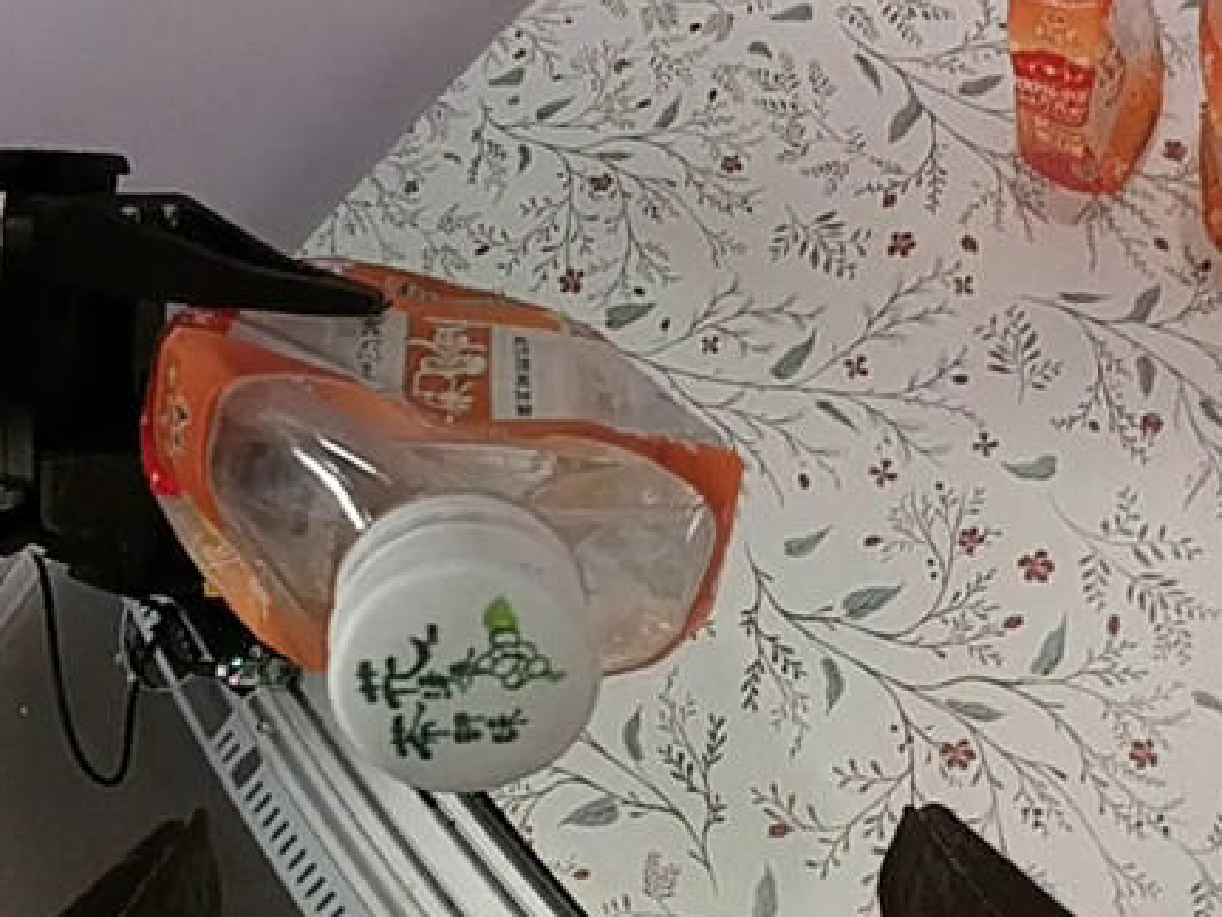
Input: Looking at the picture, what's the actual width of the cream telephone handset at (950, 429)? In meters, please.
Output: I don't see a cream telephone handset.
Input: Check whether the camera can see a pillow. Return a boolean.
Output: false
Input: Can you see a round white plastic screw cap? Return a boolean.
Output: true
